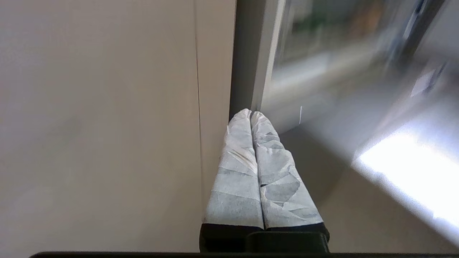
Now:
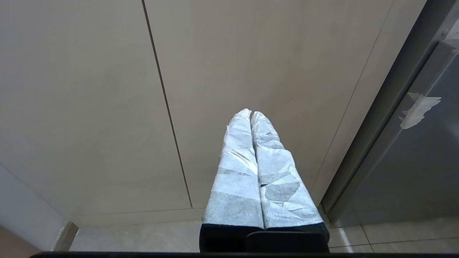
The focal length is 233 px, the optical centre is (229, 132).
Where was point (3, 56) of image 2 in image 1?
out of view
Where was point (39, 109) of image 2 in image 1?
out of view
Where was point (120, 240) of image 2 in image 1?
out of view
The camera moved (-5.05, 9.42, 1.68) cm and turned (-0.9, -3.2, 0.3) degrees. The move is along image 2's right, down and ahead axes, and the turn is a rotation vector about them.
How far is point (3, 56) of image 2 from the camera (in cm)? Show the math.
Same point in image 1: out of view, so can't triangulate
Depth by eye ≈ 38.5 cm
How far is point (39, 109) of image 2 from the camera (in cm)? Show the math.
Same point in image 1: out of view, so can't triangulate
Depth by eye ≈ 46.7 cm
